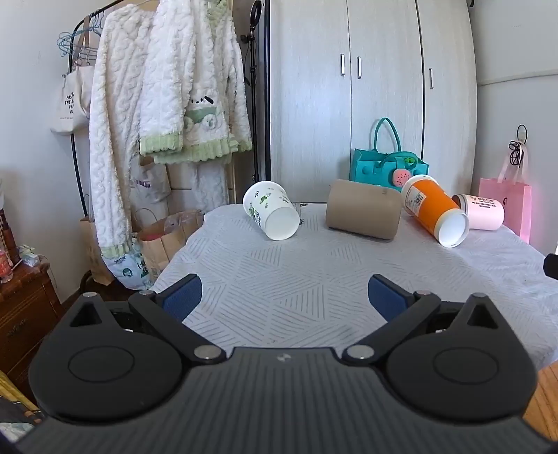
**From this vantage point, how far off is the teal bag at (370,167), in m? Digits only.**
0.853

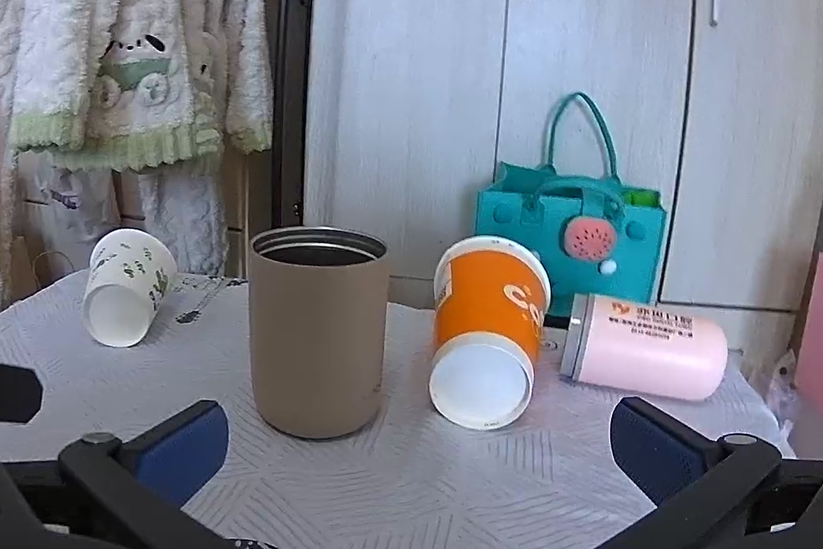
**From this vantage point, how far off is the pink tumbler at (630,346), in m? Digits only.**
0.362

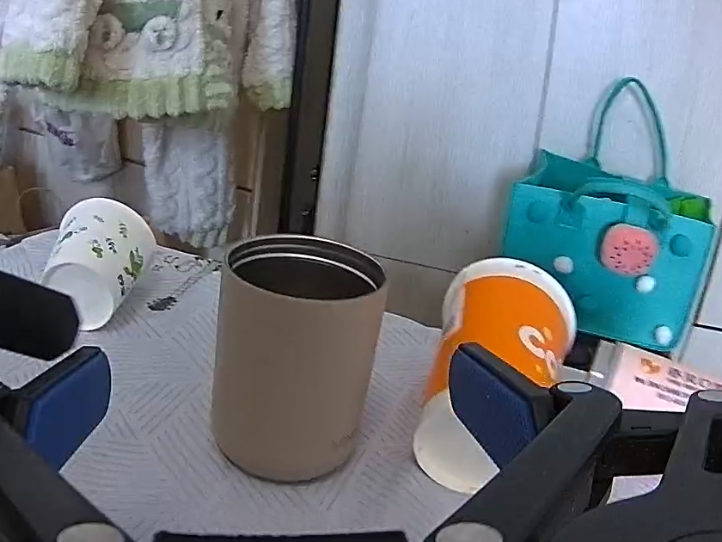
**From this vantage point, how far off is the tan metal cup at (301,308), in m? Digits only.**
0.247

